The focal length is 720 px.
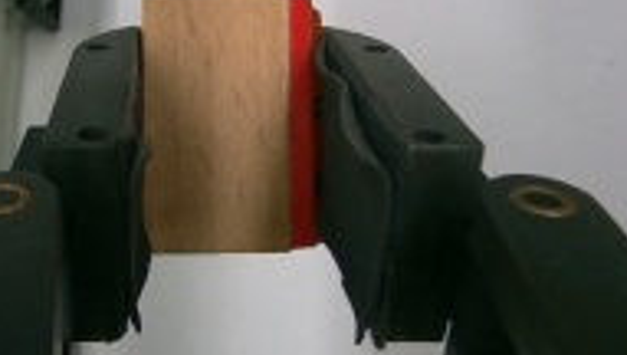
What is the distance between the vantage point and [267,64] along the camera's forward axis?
0.089 meters

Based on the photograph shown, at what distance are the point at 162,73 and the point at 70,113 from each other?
0.017 meters

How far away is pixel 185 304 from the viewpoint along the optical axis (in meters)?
0.187

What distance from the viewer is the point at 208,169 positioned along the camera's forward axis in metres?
0.088

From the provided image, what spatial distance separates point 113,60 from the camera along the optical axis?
0.274 feet

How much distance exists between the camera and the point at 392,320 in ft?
0.234

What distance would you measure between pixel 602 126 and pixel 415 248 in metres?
0.148

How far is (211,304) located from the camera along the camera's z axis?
0.187 m

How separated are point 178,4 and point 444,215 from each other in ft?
0.139

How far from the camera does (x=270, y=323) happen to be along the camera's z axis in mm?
188

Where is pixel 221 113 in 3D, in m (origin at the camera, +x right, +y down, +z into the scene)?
(-0.012, -0.008, 0.088)

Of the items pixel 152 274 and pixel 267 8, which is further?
pixel 152 274

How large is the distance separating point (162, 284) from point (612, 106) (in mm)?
126

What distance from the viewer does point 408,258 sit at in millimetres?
69

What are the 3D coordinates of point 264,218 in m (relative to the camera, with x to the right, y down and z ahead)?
(-0.006, 0.005, 0.089)

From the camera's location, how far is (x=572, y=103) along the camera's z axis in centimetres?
20.0

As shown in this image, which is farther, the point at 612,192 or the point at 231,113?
the point at 612,192

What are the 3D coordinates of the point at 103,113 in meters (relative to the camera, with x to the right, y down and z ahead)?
(-0.022, -0.007, 0.072)

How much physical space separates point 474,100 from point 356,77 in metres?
0.120
